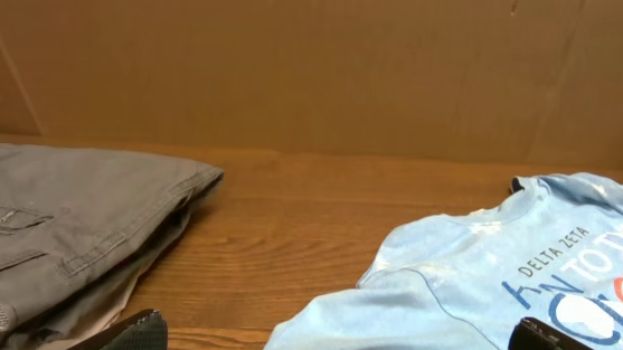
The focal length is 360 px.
- Am I to the right of the grey garment at (77, 202), meaning I should slide left? Write 1 for yes and 0 for no.
= 1
- If the gripper were to line up with the light blue T-shirt at (572, 257), would it shift left or right?
= right
- How deep is the light blue T-shirt at (572, 257) relative to the fingertips, in the gripper's pointing direction? (Unit: centimeters)
= 25.1
- Along the approach direction, how far is the grey garment at (77, 202) past the fingertips? (Unit: centimeters)
= 20.4
